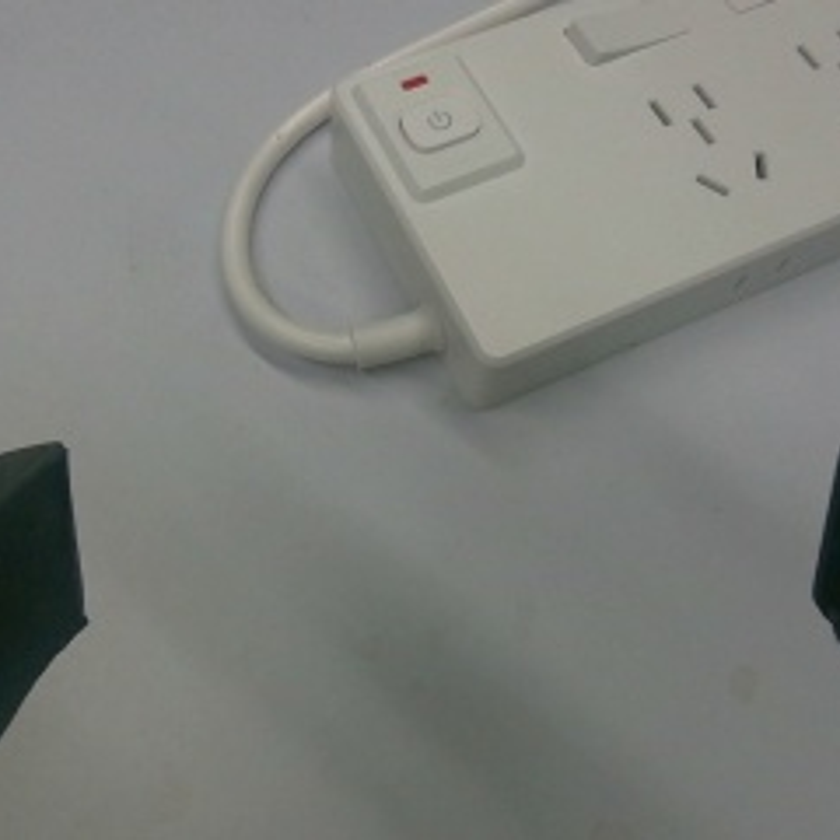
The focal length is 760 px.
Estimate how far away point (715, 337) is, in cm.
18.9
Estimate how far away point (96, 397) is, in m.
0.182
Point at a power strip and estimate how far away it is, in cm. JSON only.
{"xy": [614, 162], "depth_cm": 17.8}
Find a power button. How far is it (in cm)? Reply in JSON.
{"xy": [442, 120], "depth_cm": 18.0}
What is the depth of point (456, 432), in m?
0.180
